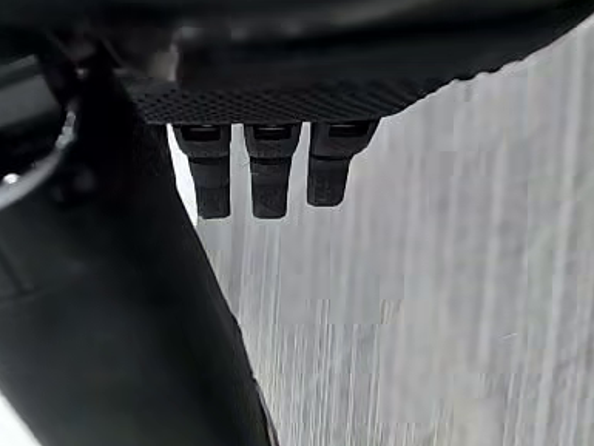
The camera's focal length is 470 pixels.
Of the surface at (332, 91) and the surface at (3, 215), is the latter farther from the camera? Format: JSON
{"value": false}
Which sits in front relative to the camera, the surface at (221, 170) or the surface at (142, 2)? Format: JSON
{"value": "surface at (142, 2)"}
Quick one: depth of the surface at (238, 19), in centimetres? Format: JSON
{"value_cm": 5.0}
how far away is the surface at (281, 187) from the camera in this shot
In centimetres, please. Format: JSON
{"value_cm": 16.5}
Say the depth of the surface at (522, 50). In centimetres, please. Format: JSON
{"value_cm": 6.8}
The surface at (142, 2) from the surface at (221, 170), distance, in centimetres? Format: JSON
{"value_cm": 9.8}
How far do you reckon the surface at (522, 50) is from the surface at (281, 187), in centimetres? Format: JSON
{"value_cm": 10.4}
